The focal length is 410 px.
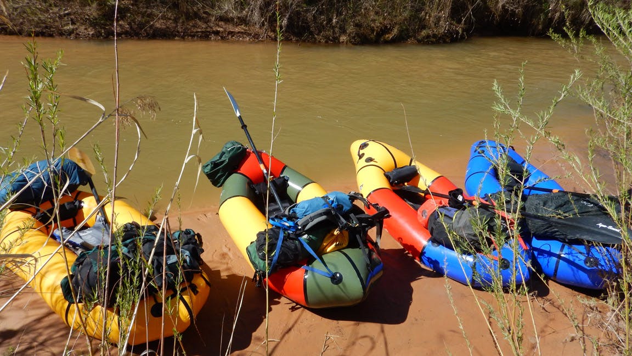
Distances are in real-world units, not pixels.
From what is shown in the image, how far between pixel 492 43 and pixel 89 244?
1232 centimetres

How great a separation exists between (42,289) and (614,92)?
4694mm

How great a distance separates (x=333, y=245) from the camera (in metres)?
3.28

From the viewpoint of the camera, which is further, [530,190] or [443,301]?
[530,190]

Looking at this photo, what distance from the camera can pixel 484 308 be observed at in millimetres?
3385

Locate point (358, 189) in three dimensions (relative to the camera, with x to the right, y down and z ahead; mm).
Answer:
(524, 145, 5055)

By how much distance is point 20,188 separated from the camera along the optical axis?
3.27 m

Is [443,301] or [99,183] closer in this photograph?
[443,301]

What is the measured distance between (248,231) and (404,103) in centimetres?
520

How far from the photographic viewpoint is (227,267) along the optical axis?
12.3 feet

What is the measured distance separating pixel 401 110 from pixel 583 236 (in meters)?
4.54

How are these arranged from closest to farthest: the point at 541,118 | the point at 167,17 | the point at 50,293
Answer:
the point at 541,118
the point at 50,293
the point at 167,17

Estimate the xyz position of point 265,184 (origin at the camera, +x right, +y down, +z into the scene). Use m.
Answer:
(-0.53, 0.07, 4.30)

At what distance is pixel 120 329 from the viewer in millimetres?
1609

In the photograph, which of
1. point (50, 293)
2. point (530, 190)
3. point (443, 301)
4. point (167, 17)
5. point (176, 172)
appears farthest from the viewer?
point (167, 17)

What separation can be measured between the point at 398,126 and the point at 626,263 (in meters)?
4.41

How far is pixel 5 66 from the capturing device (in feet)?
26.4

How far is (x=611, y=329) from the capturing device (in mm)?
2588

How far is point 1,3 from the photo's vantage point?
1.37m

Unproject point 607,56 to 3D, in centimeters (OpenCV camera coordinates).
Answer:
(213, -88, 300)

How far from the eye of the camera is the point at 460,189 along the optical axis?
407 cm

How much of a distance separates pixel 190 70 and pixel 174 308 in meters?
6.90

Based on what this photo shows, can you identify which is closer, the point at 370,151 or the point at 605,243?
the point at 605,243
